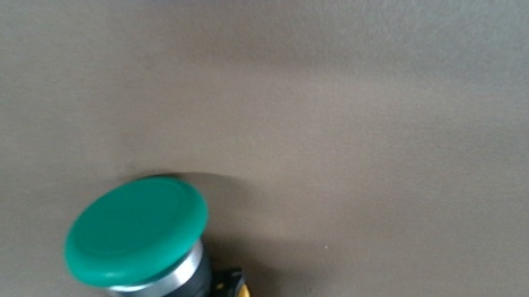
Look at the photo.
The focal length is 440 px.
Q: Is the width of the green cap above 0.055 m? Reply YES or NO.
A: NO.
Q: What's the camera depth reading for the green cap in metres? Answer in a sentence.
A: The camera depth at the green cap is 0.111 m.
